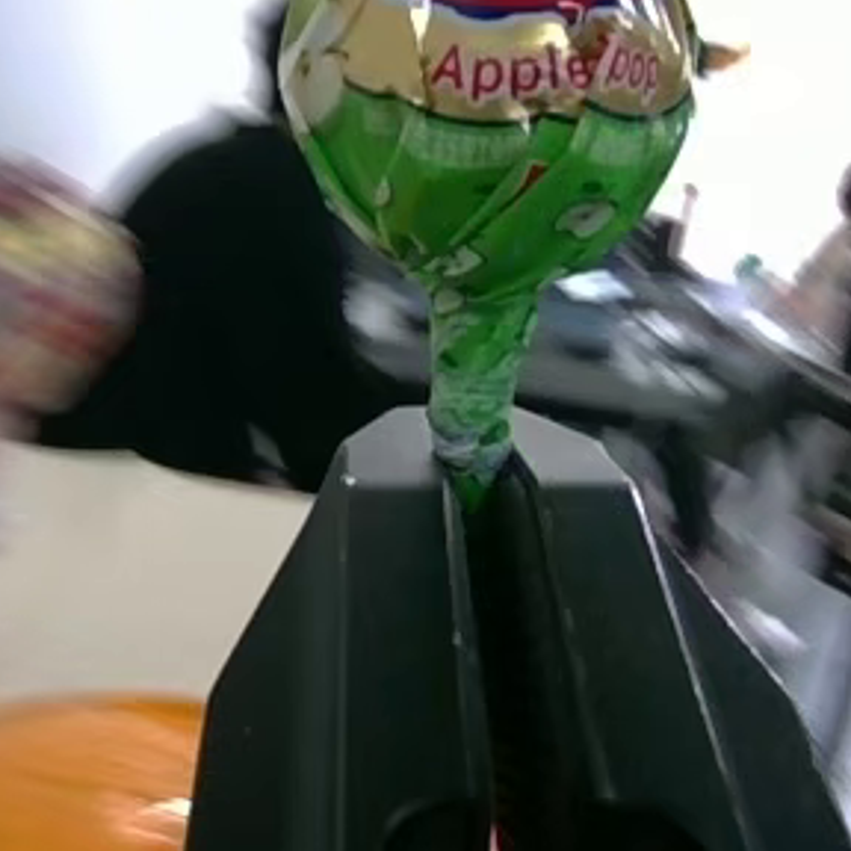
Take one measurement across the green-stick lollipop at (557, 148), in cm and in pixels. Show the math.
Actual size ≈ 2.5 cm
Opposite edges: (361, 238), (692, 87)
Size in pixels = √((692 - 361)² + (238 - 87)²) = 364 px
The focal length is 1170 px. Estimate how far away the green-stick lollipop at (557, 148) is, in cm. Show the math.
Distance = focal length · actual size / size in pixels = 1170 · 2.5 / 364 = 8.0 cm
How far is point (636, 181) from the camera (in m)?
0.077
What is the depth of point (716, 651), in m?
0.066
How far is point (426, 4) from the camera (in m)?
0.077
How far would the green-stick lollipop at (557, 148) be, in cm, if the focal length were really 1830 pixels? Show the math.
Distance = focal length · actual size / size in pixels = 1830 · 2.5 / 364 = 12.6 cm
